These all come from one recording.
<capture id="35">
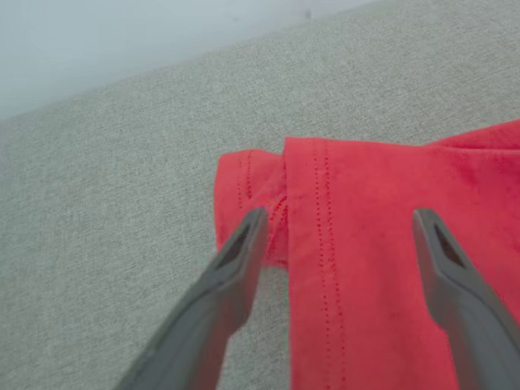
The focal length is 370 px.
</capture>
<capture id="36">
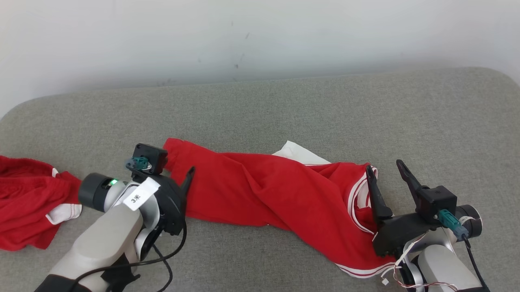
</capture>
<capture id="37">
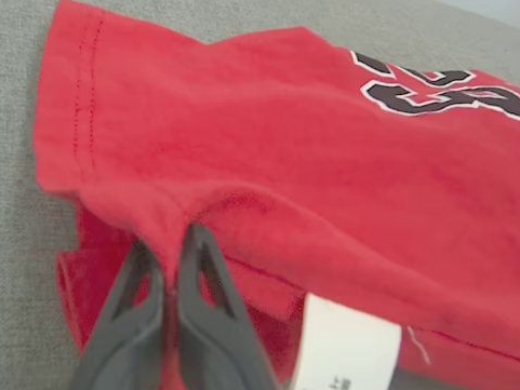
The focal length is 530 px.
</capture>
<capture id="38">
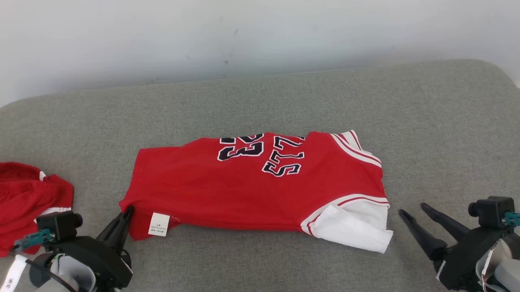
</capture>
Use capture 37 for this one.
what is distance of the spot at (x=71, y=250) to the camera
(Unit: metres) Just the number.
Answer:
0.145
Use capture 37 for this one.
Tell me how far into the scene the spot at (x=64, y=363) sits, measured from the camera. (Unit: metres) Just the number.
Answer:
0.128
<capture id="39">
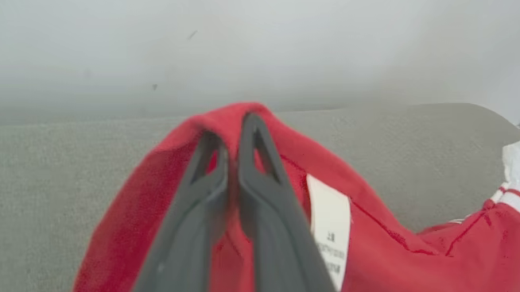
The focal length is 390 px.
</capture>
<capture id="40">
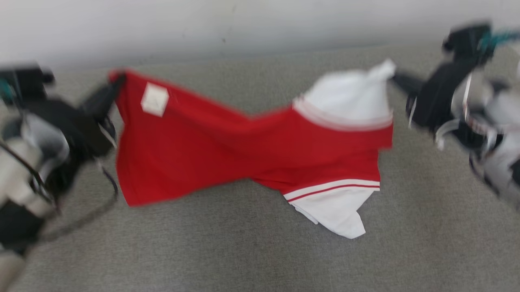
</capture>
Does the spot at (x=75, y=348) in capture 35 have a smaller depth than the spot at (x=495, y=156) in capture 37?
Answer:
yes
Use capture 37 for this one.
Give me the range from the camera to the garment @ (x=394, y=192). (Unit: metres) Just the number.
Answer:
0.197
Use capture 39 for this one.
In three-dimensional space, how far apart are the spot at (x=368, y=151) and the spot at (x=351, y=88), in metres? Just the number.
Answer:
0.333
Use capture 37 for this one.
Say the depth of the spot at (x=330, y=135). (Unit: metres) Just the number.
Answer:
0.191
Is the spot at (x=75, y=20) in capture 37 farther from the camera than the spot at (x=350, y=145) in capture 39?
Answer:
no
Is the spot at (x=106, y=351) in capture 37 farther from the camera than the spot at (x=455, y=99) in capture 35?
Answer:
no
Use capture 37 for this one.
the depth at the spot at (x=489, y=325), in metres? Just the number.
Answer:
0.168
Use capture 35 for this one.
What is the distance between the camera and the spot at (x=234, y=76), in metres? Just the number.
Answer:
0.262
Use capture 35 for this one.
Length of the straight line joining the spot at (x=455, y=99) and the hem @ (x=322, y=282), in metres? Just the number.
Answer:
0.141
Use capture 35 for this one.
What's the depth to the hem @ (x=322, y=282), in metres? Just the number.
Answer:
0.127
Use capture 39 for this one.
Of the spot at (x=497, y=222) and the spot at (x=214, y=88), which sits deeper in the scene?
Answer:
spot at (x=214, y=88)
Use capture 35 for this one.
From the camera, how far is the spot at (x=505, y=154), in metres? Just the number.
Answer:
0.133
